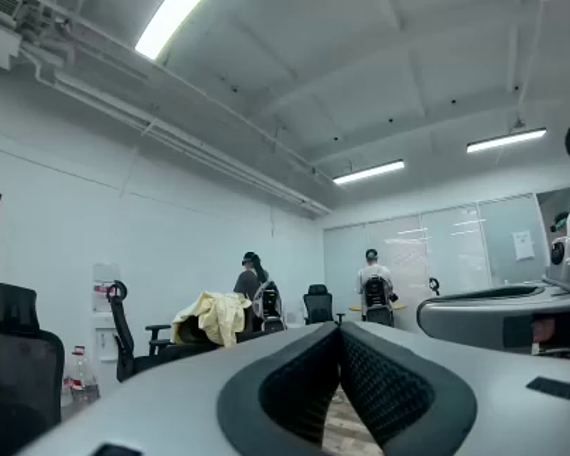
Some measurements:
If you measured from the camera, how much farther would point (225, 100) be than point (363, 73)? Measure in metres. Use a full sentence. From the camera, point (225, 100) is more distant than point (363, 73) by 0.59 m.
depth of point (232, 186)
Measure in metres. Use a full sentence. The camera sees point (232, 186) at a depth of 3.37 m.
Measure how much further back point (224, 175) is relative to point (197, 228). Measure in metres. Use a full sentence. Compared with point (197, 228), point (224, 175) is farther from the lens by 0.46 m.
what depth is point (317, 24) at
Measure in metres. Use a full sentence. The estimated depth of point (317, 24) from the camera is 1.71 m.
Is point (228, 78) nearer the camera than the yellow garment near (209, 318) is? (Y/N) N
